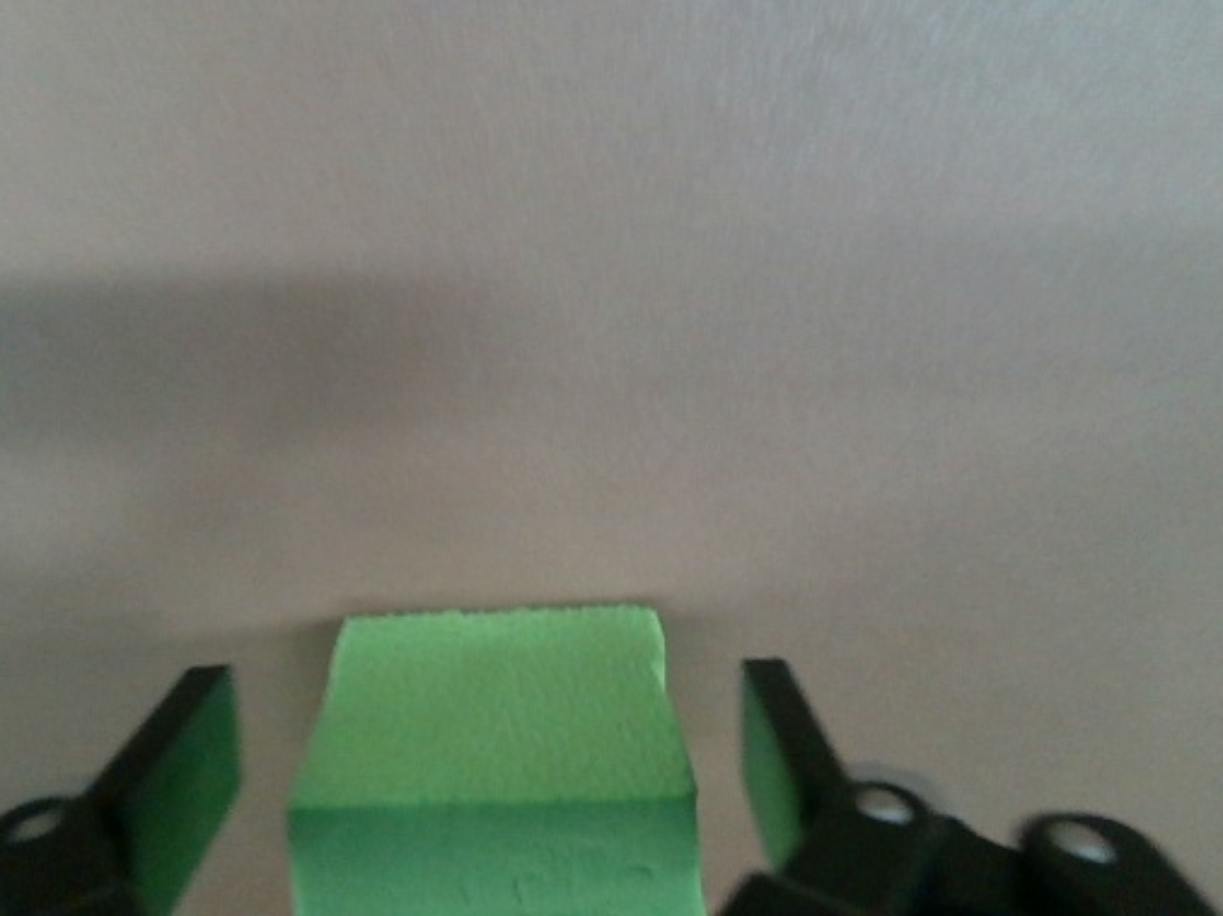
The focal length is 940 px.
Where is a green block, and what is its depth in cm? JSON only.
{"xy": [496, 764], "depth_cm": 14.0}
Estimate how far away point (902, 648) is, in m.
0.188
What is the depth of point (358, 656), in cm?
16.7
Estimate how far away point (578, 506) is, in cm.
17.7
